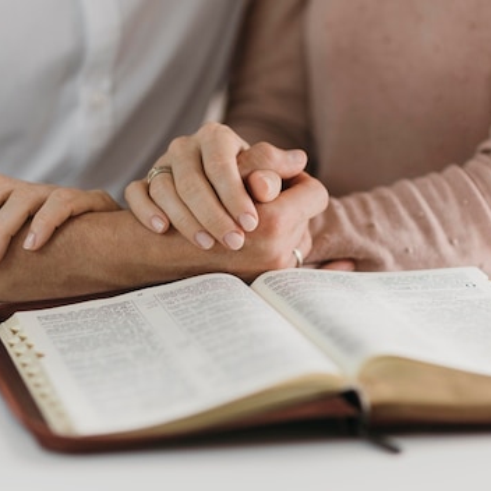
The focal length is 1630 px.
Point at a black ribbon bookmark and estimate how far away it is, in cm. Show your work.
Pixel: (363, 424)
Edge pixels: (342, 394), (389, 452)
Span in the image = √((389 - 342)² + (452 - 394)²) = 75 px
Actual span ≈ 3.8 cm
Distance from the camera = focal length · actual span / span in the image = 1630 · 3.8 / 75 = 82.6 cm
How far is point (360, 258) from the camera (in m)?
1.078
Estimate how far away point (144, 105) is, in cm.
137.3
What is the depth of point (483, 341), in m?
0.890
